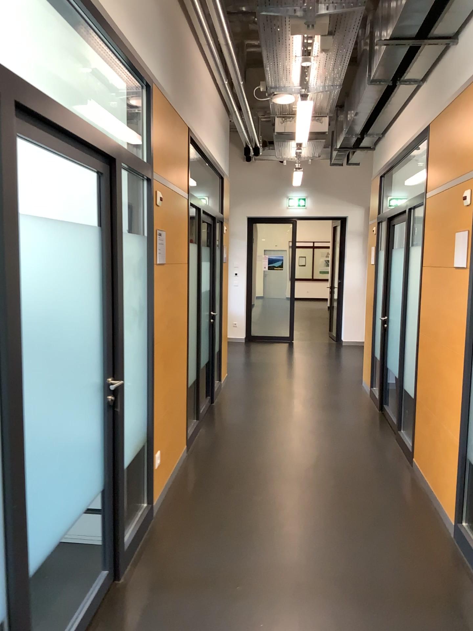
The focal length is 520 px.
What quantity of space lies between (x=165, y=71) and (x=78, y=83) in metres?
0.59

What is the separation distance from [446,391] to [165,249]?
81.1 inches

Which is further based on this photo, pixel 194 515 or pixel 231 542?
pixel 194 515

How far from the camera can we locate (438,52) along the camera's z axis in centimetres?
350

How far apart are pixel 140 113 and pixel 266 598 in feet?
8.50

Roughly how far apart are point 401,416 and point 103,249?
11.1 feet

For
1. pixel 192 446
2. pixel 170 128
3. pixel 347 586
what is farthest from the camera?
pixel 192 446

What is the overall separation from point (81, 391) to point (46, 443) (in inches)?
14.2

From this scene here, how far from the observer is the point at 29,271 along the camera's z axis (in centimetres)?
169

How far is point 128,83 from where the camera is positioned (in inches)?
114

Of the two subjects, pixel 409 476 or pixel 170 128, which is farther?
pixel 409 476

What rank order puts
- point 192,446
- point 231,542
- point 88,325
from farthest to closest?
1. point 192,446
2. point 231,542
3. point 88,325

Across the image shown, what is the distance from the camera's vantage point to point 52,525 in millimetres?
2027

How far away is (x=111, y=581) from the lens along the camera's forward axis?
8.23 ft

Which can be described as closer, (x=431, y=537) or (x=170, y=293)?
(x=431, y=537)

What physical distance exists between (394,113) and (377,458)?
3070mm

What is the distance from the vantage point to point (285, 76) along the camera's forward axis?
466 centimetres

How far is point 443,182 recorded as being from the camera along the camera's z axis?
349cm

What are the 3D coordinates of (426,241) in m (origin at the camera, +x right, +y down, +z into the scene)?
(1.37, -0.48, 3.76)

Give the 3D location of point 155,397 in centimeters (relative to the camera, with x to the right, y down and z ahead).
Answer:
(-54, 59, 349)

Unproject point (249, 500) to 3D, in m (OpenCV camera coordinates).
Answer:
(0.09, 1.27, 3.46)

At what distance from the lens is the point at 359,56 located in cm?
404

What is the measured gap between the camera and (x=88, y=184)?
11.1 ft
